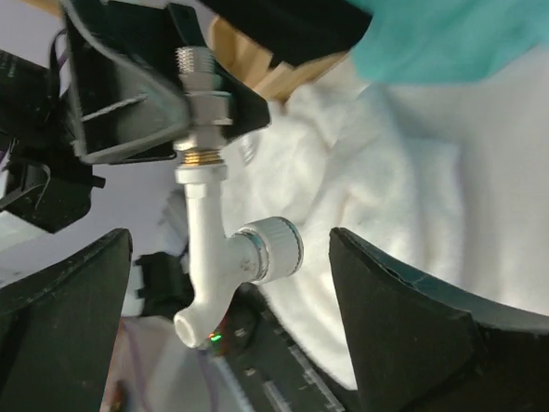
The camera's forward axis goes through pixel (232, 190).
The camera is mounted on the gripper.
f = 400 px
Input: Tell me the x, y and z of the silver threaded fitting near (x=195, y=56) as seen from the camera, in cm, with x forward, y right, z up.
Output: 22.2, -2.1, 7.4
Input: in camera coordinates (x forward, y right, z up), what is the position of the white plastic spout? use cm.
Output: 22.3, 1.4, -3.7
